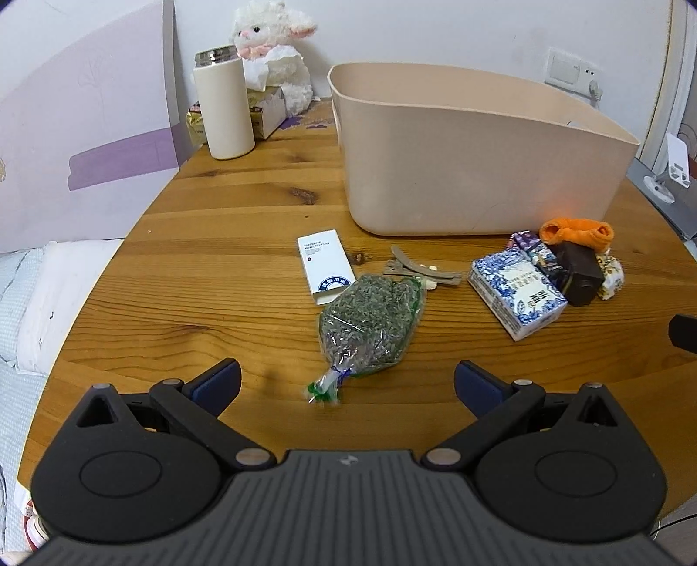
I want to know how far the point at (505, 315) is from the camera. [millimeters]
Looking through the camera, the point at (505, 315) is about 198 millimeters away.

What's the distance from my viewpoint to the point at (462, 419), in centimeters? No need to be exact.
From where the picture was taken, the point at (462, 419) is about 16 centimeters away.

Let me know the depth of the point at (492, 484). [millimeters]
In camera coordinates, the point at (492, 484) has a depth of 48 millimeters.

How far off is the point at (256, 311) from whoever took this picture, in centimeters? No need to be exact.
Looking through the camera, the point at (256, 311) is about 22 centimeters away.

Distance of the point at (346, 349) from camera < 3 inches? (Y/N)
N

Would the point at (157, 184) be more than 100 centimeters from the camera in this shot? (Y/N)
N

